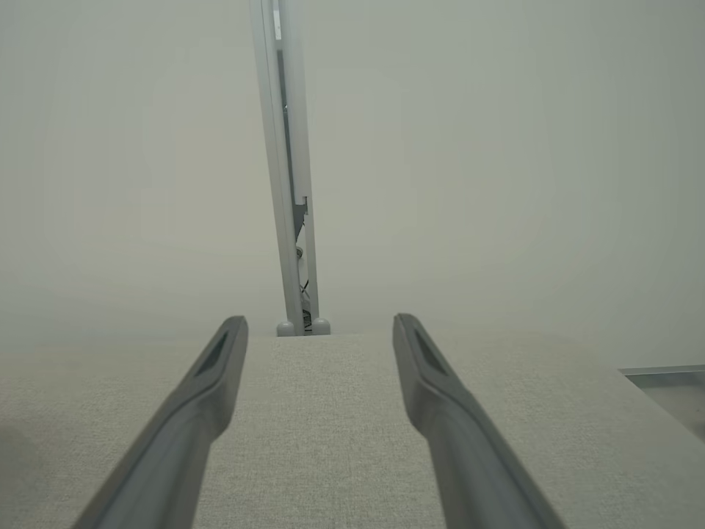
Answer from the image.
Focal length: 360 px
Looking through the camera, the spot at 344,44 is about 61 cm away.
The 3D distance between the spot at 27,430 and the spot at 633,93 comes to 97 cm.
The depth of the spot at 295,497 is 24 cm.
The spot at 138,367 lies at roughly 40 cm from the camera.
